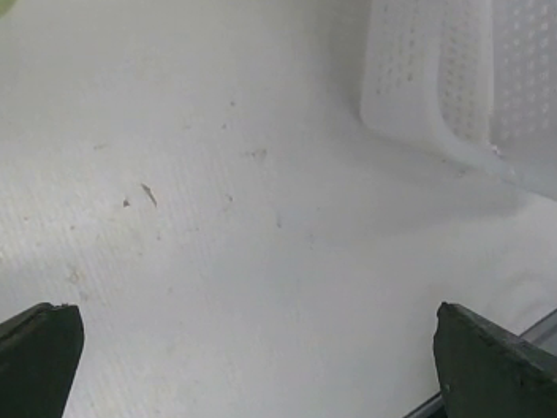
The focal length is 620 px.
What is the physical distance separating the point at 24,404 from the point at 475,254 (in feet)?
1.60

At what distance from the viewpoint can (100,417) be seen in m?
0.35

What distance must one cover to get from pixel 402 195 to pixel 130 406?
0.870ft

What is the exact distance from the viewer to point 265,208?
16.73 inches

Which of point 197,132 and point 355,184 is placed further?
point 355,184

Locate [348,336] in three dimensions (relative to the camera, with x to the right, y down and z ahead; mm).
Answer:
(52, 96, 463)

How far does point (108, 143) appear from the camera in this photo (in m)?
0.36

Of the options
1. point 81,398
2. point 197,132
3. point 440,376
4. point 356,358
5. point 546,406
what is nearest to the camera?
point 546,406

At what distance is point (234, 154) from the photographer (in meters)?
0.41

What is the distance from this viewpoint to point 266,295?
42.3 centimetres

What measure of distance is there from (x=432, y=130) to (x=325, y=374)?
188 mm

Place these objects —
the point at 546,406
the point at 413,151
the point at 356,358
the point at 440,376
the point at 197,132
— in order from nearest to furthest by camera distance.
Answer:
the point at 546,406 < the point at 440,376 < the point at 197,132 < the point at 356,358 < the point at 413,151

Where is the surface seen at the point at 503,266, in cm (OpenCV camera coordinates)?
(20.5, 5.3, 57.2)

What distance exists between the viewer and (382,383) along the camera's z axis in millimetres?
481

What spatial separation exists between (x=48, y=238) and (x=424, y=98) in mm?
242

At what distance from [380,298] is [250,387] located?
130 mm

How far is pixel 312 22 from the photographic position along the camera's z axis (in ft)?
1.49

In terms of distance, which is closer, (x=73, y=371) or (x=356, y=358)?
(x=73, y=371)

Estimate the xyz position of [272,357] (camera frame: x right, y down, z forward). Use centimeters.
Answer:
(-0.4, 10.2, 42.4)

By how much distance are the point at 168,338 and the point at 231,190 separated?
0.10 meters

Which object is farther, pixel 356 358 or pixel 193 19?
pixel 356 358

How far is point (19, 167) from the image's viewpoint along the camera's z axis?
0.34 meters

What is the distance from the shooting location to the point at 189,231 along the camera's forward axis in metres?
0.39
